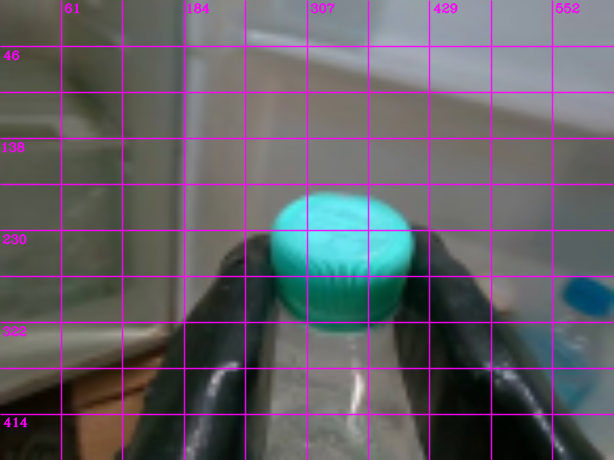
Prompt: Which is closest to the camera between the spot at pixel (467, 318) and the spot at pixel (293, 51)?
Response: The spot at pixel (467, 318)

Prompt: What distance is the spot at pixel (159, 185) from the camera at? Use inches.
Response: Approximately 15.7 inches

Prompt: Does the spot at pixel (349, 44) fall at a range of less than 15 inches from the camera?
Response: Yes

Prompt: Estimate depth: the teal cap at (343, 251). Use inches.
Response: Approximately 3.0 inches

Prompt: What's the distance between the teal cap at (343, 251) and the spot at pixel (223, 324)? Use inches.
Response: Approximately 1.1 inches

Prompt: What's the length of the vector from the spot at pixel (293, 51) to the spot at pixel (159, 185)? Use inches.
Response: Approximately 8.7 inches

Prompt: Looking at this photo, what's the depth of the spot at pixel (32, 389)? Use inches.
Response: Approximately 16.9 inches

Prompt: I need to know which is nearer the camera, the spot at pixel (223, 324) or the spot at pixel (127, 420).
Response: The spot at pixel (223, 324)

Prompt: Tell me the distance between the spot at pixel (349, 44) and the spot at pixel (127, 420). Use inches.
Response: Approximately 18.0 inches

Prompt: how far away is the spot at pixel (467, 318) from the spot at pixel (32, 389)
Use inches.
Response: Approximately 20.5 inches

